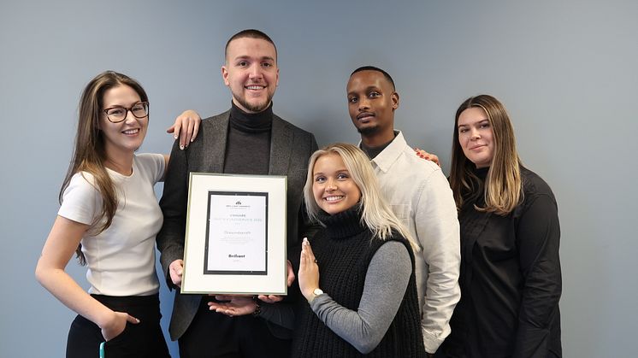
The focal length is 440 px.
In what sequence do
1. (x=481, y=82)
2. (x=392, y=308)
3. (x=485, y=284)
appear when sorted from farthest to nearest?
1. (x=481, y=82)
2. (x=485, y=284)
3. (x=392, y=308)

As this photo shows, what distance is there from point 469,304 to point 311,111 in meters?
1.10

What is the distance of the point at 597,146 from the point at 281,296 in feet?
5.01

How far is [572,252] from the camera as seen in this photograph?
6.42 ft

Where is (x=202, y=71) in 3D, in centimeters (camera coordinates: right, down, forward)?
(-56, -51, 208)

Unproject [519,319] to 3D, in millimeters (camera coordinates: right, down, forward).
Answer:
(728, 512, 1586)

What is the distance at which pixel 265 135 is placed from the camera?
5.79 ft

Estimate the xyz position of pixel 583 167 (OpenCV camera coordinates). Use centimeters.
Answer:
(118, -5, 194)

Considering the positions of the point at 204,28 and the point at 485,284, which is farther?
the point at 204,28

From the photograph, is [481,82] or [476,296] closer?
[476,296]

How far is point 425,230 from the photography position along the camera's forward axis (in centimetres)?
160

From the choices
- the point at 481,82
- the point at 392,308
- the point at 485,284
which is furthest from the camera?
the point at 481,82

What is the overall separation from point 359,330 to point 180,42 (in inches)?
61.9

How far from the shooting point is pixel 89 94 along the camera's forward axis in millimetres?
1450

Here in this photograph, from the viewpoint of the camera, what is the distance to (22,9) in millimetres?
2031

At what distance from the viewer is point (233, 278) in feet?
4.77

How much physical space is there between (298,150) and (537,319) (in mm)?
1073

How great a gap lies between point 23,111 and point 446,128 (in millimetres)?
1975

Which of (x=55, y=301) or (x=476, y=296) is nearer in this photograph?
(x=476, y=296)

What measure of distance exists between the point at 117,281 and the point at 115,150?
0.44 m

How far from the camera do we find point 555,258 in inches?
62.7

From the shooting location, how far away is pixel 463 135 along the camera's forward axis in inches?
70.5

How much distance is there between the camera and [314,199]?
4.97ft
